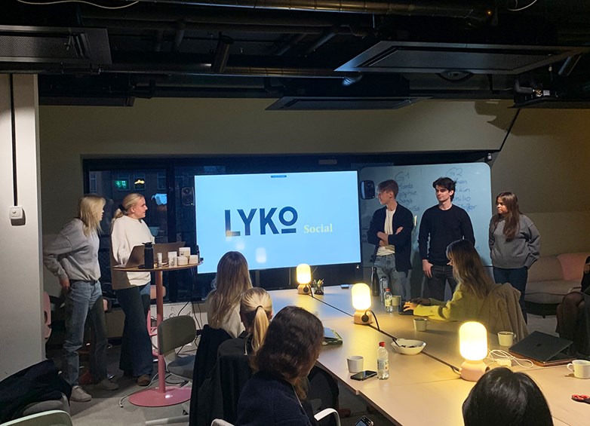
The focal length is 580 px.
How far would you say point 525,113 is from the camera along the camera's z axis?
7.34m

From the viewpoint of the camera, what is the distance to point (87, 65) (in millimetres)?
4078

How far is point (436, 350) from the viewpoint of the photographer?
3.01 metres

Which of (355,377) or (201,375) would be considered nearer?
(355,377)

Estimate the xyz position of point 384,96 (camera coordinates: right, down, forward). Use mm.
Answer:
(840, -1098, 5477)

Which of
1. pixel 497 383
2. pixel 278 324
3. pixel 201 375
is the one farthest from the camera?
pixel 201 375

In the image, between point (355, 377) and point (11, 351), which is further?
point (11, 351)

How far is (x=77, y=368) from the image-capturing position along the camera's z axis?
453 cm

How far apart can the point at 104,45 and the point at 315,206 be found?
3.91 meters

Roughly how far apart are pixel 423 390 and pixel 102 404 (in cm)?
298

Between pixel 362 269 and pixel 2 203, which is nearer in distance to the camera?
pixel 2 203

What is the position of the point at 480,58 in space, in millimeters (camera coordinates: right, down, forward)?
(1119, -931, 3510)

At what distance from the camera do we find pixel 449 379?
2561mm

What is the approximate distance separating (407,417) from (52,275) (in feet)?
15.5

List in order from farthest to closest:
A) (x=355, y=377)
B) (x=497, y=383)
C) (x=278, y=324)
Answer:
(x=355, y=377), (x=278, y=324), (x=497, y=383)

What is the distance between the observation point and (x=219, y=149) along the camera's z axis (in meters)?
6.35

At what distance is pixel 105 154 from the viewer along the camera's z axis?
6027 millimetres

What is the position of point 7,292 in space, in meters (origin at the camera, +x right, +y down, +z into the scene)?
(-1.84, 0.51, 3.74)

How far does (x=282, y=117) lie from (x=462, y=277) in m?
3.57

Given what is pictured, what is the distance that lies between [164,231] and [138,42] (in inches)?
83.4

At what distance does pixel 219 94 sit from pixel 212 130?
399 millimetres

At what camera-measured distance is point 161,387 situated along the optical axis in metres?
4.54

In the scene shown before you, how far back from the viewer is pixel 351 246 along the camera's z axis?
682 cm
